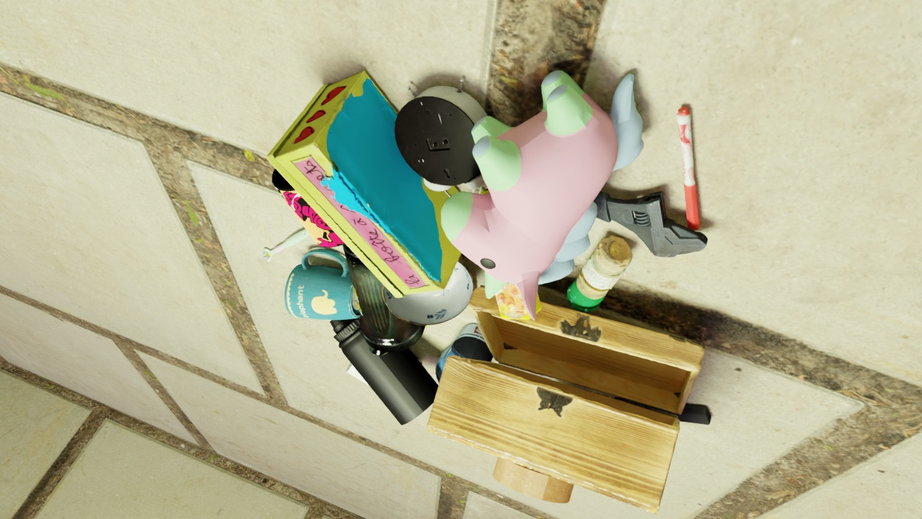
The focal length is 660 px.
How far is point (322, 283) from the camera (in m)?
0.946
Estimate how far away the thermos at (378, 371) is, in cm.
105.3
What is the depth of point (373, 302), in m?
0.871
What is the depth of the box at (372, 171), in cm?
70.2
